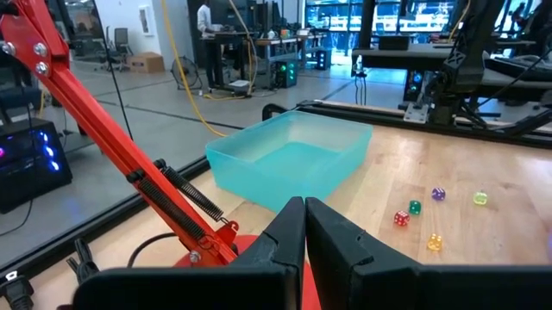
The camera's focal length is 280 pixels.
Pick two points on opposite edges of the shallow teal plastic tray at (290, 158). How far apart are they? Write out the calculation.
Real size ≈ 26.9 cm
Edge pixels: (220, 186), (371, 131)
Size in the image = √((371 − 220)² + (186 − 131)²) = 161 px
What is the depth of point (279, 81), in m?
4.671
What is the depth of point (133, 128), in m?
3.108
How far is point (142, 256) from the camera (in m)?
0.311
